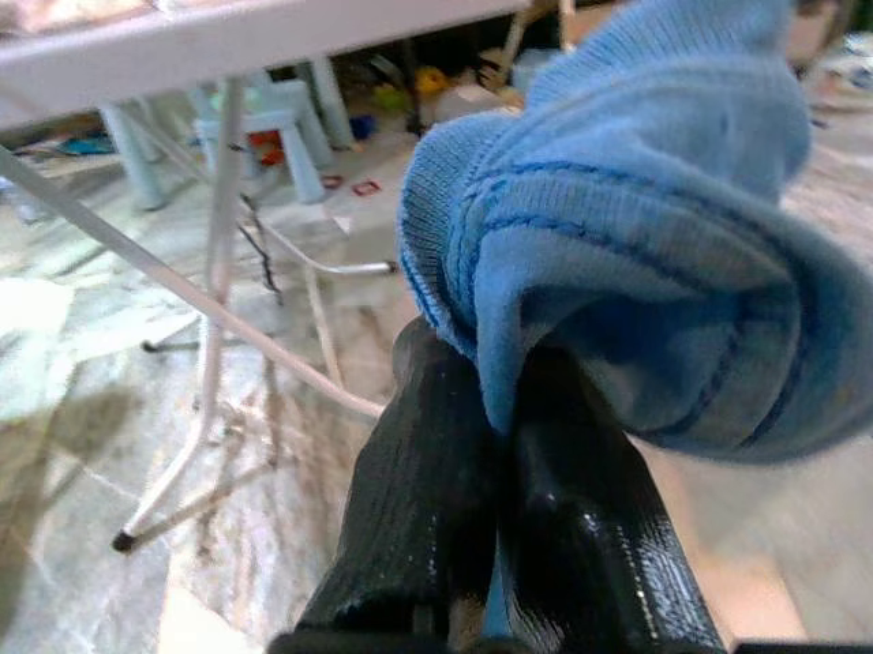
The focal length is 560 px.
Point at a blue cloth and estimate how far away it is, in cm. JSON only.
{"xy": [604, 224], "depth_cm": 6.0}
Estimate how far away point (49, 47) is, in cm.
36.8
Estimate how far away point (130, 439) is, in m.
1.084
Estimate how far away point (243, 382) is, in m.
1.162
